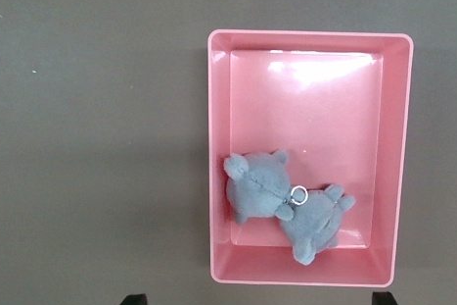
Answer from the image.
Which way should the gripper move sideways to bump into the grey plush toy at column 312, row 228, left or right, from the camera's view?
right

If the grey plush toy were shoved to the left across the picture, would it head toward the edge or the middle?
the middle

